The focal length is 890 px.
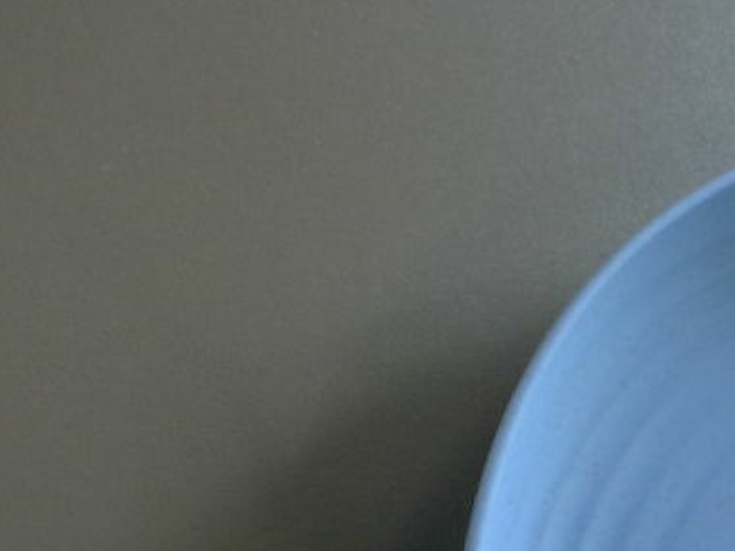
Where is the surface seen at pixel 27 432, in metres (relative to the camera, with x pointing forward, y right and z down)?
(0.160, -0.060, 0.028)

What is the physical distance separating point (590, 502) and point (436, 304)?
4.8 cm

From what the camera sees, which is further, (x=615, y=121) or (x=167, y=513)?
(x=615, y=121)

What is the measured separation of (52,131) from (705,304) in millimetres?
131

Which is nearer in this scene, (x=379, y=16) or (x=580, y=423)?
(x=580, y=423)

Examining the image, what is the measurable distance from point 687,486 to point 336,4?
0.122m

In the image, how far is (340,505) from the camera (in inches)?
6.53

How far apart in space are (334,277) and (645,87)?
84 millimetres

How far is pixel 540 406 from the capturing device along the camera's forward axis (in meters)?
0.156

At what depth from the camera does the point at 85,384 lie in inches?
6.44

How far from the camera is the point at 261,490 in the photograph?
16.4 centimetres

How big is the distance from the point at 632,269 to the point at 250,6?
95 millimetres

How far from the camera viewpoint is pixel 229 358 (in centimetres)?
16.9

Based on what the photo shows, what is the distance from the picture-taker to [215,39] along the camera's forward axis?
18.4 centimetres

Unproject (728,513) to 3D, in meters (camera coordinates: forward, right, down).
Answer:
(0.175, 0.072, 0.047)

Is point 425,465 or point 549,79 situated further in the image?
point 549,79

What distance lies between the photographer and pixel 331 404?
170 millimetres

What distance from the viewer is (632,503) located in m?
0.169

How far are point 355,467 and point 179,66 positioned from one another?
87 mm

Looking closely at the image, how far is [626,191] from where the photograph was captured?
0.192 meters

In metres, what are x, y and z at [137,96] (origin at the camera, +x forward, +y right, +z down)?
(0.178, -0.045, -0.035)
